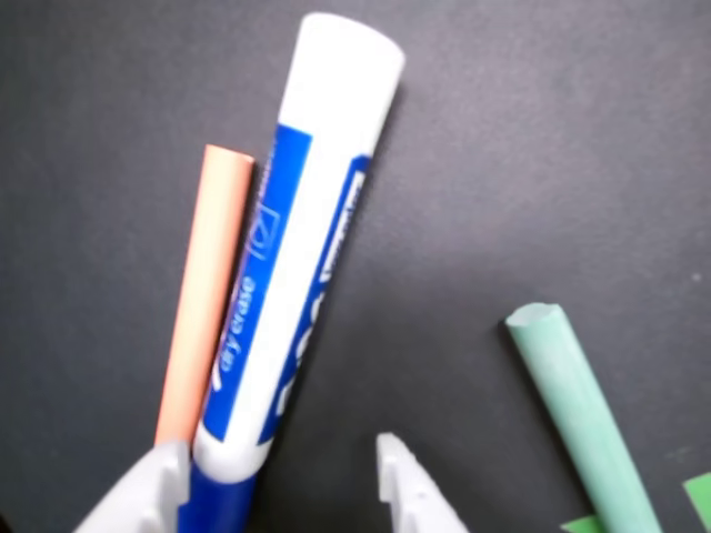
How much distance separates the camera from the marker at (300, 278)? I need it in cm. ~6.9 centimetres
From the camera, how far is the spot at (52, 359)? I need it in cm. ~11.0 centimetres
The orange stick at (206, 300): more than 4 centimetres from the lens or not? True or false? true
